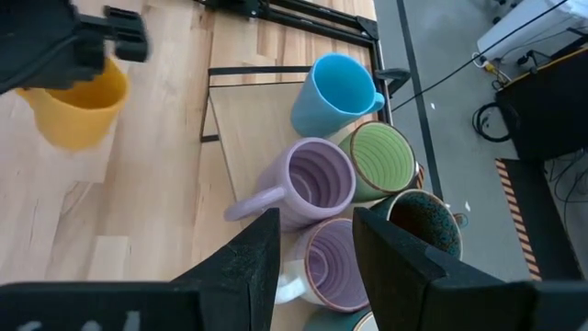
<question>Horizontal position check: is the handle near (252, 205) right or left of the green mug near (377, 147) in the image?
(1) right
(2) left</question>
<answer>2</answer>
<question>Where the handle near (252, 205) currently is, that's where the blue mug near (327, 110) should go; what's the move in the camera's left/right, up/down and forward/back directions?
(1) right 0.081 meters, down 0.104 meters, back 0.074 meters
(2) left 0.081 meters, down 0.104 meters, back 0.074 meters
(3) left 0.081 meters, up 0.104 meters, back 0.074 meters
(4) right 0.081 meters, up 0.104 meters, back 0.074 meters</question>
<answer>2</answer>
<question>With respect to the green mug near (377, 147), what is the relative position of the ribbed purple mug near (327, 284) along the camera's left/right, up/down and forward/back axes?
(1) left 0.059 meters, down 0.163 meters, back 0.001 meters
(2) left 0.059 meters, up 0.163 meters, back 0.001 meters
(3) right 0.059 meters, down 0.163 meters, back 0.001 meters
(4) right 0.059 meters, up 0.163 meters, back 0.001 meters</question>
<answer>1</answer>
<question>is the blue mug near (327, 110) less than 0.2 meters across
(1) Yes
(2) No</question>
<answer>1</answer>
